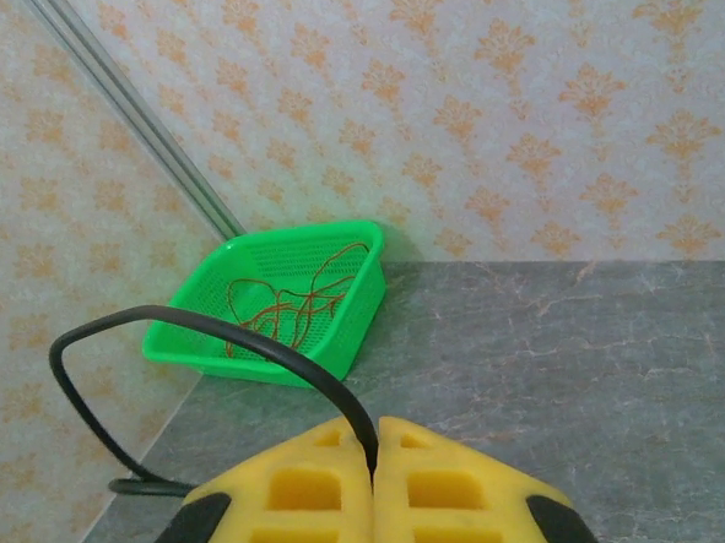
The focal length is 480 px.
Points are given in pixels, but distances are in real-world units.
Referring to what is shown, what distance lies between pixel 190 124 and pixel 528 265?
55.0 cm

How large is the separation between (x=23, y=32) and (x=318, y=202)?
1.496 feet

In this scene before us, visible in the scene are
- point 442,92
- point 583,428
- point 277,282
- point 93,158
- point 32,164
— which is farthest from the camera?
point 277,282

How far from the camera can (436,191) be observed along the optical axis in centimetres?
62.7

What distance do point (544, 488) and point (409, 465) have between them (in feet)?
0.063

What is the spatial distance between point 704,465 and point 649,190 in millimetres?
267

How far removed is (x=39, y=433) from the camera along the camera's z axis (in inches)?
26.59

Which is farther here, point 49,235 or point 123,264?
point 123,264

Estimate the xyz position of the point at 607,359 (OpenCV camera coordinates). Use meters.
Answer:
(0.253, 0.091, 0.486)

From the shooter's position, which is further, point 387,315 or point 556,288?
point 387,315

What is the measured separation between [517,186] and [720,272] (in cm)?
23.3

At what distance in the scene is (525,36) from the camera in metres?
0.436

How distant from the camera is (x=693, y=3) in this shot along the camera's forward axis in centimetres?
36.1

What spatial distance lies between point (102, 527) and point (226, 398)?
219mm

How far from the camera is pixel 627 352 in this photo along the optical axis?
18.95 inches

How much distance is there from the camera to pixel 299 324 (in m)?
0.755

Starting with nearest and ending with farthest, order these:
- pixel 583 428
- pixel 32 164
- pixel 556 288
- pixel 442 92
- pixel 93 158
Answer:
pixel 583 428
pixel 442 92
pixel 556 288
pixel 32 164
pixel 93 158

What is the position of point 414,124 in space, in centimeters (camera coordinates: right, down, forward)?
(6.1, -17.5, 56.4)

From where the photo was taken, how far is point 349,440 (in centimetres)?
8.1

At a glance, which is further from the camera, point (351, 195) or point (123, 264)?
point (123, 264)

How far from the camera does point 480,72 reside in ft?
1.582

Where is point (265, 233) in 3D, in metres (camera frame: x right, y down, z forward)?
(-0.165, -0.065, 0.823)

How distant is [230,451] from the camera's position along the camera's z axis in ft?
2.091
